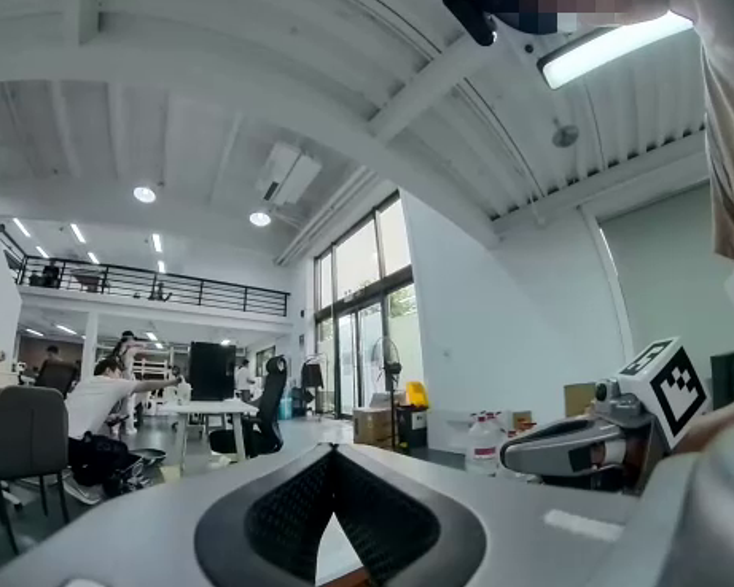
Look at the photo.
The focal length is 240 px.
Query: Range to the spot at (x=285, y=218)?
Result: The spot at (x=285, y=218) sits about 5.84 m away.
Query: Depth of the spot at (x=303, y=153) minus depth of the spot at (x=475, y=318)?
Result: The spot at (x=303, y=153) is 1.51 m farther back.
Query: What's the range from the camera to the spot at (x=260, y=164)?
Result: The spot at (x=260, y=164) sits about 4.61 m away.
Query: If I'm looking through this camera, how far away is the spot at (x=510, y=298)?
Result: Looks like 2.49 m.
